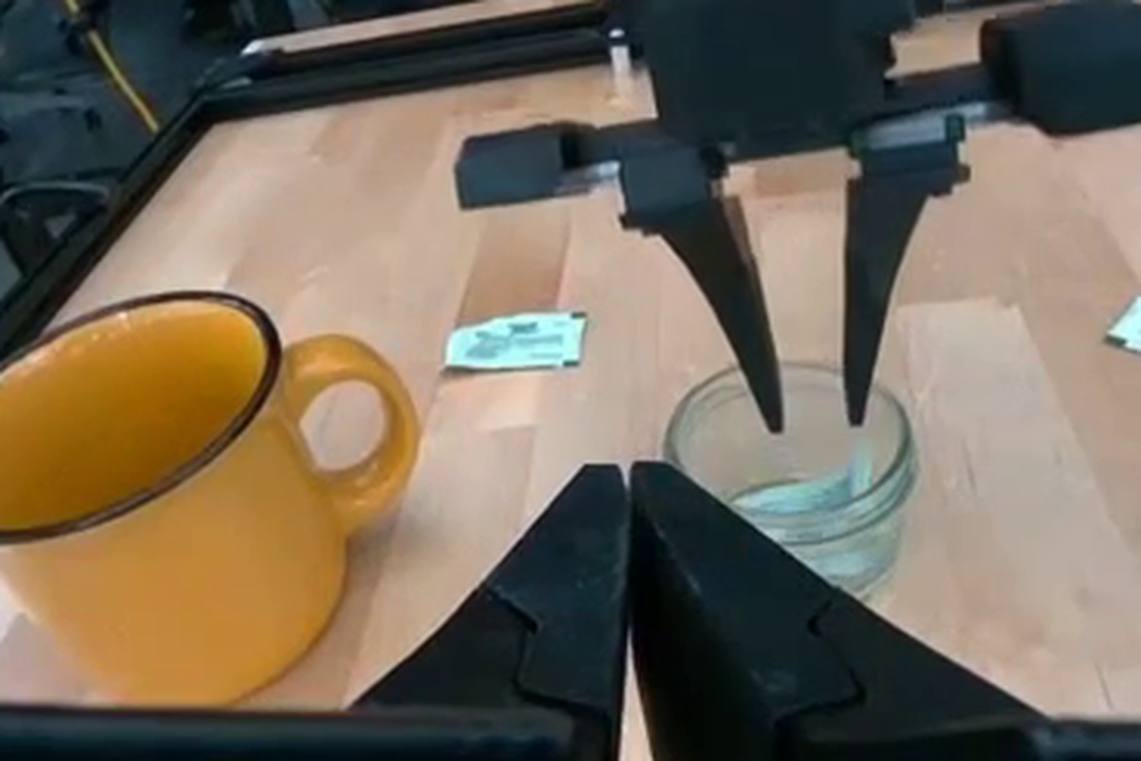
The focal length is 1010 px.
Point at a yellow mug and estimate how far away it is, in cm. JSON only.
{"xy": [119, 465], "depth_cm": 35.1}
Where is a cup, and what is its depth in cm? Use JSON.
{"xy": [814, 481], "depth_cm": 29.6}
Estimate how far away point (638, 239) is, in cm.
50.6
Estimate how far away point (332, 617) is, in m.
0.346
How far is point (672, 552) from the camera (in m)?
0.084
